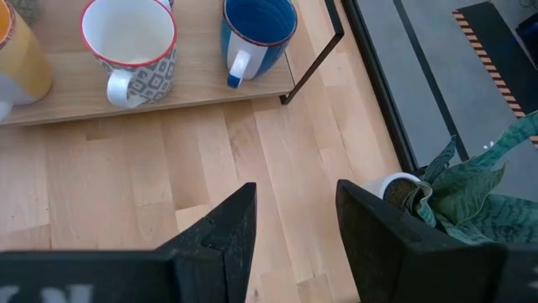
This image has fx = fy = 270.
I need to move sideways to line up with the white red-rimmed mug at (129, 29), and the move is 15.2 cm left.
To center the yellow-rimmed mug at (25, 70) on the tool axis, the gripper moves 24.9 cm left and 3.6 cm up.
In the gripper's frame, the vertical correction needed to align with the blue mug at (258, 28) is 7.9 cm up.
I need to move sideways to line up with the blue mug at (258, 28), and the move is 2.6 cm left.
